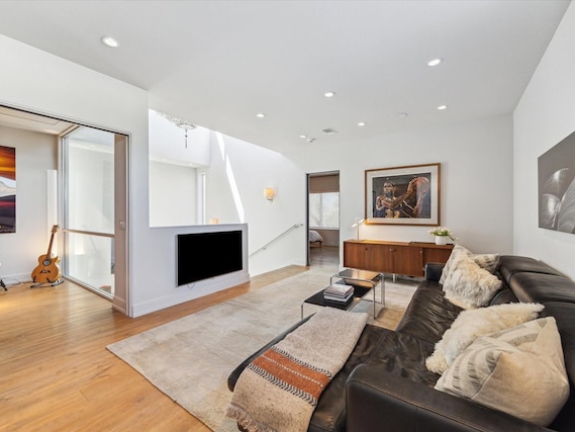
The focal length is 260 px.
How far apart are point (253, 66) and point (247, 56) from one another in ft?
0.60

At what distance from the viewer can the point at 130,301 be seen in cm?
313

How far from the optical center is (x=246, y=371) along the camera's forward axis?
136 centimetres

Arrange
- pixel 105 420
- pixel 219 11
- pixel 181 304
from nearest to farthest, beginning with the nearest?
pixel 105 420 < pixel 219 11 < pixel 181 304

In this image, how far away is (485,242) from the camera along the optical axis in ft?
14.2

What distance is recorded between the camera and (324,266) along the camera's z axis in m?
6.03

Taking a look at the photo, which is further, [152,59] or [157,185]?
[157,185]

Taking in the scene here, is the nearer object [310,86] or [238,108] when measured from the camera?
[310,86]

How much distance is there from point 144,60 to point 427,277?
12.9 feet

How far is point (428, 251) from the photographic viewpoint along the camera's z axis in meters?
4.37

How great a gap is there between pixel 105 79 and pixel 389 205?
473 centimetres

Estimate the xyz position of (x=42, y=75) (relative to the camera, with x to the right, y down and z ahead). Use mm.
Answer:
(-2338, -1343, 2507)

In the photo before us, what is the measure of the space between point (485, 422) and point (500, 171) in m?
4.55

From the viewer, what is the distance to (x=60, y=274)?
14.7ft

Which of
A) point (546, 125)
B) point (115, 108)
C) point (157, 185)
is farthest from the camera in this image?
point (157, 185)

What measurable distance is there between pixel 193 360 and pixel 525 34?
394 centimetres

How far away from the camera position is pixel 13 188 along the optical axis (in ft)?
14.6

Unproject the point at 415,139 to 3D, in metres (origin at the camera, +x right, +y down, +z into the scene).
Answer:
(2.35, -1.41, 4.87)

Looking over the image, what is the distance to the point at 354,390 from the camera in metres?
1.02

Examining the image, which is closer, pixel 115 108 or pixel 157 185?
pixel 115 108

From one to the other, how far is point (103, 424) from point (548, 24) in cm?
427

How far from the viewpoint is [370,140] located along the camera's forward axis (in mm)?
5352

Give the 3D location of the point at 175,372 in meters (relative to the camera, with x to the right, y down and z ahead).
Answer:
(-0.87, 1.21, 2.04)
